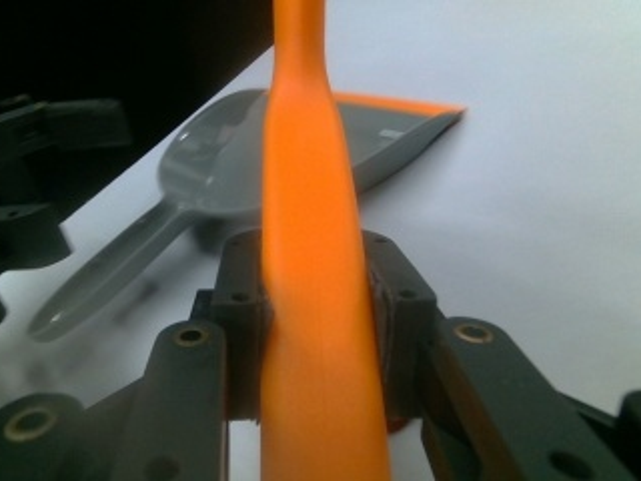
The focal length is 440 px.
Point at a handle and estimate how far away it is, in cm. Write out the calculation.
Location: (127, 255)
Opposite edges: (37, 338), (181, 204)
Size in pixels = √((181 - 37)² + (338 - 204)²) = 197 px
Real size ≈ 10.1 cm
Distance = focal length × real size / size in pixels = 440 × 10.1 / 197 = 22.6 cm
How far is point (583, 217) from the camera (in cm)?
17.6
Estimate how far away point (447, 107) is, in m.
0.26
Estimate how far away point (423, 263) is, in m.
0.20
